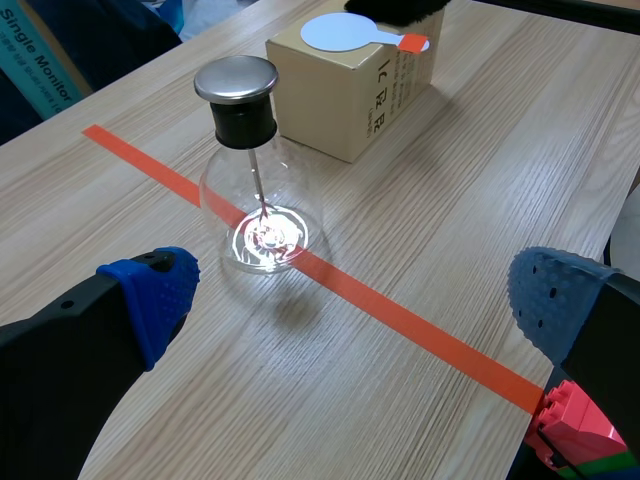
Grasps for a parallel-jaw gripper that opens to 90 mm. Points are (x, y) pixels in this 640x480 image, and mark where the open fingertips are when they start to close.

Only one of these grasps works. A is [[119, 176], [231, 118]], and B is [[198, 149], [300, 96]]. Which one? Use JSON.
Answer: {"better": "B", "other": "finger_hits_object"}

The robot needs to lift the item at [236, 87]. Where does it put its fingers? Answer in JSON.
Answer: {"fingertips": [[180, 128], [310, 124]]}

